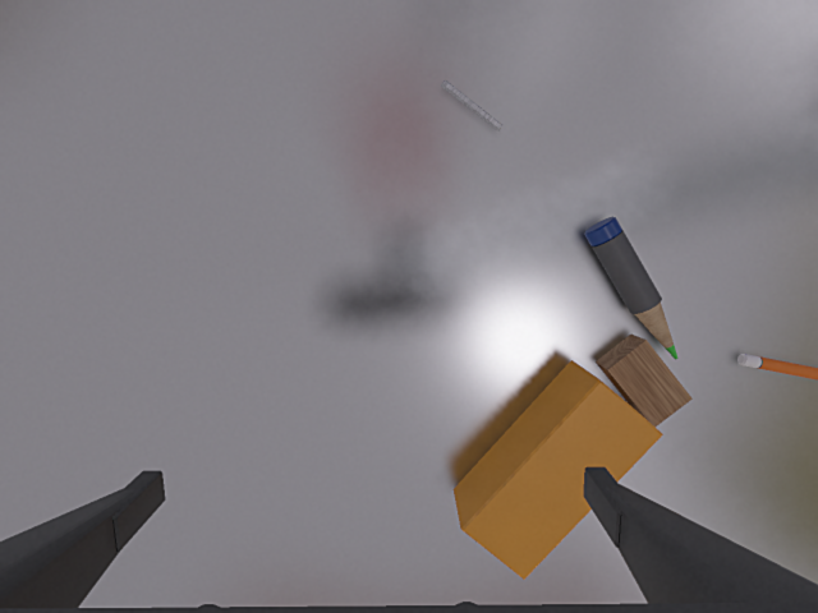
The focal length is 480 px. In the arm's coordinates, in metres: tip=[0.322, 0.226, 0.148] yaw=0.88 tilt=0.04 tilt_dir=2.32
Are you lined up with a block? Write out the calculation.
Block: at (548, 466)
Going straight down, the gripper lands at: (392, 347)
Offset right in the image ≈ 0.084 m
Offset up in the image ≈ -0.056 m
Image right, in the arm's axes = (cos(yaw), sin(yaw)) = (cos(0.88), sin(0.88)) = (0.637, 0.771)
Image up, in the arm's axes = (-sin(yaw), cos(yaw)) = (-0.771, 0.637)
Move = offset right × image right + offset up × image up = 0.084 × (0.637, 0.771) + (-0.056) × (-0.771, 0.637) = (0.097, 0.029) m
Goal = tip + move = (0.322, 0.226) + (0.097, 0.029) = (0.419, 0.255) m
Length of the move = √(0.097² + 0.029²) = 0.101 m
Lined up (within 0.02 m)? 0.101 ≥ 0.02, so no
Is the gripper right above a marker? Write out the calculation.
Marker: at (630, 279)
Going straight down, the gripper lands at: (392, 347)
Offset right in the image ≈ 0.133 m
Offset up in the image ≈ 0.041 m
Image right, in the arm's axes = (cos(yaw), sin(yaw)) = (cos(0.88), sin(0.88)) = (0.637, 0.771)
Image up, in the arm's axes = (-sin(yaw), cos(yaw)) = (-0.771, 0.637)
Move = offset right × image right + offset up × image up = 0.133 × (0.637, 0.771) + 0.041 × (-0.771, 0.637) = (0.053, 0.129) m
Goal = tip + move = (0.322, 0.226) + (0.053, 0.129) = (0.375, 0.355) m
Length of the move = √(0.053² + 0.129²) = 0.139 m
Lined up (within 0.02 m)? 0.139 ≥ 0.02, so no
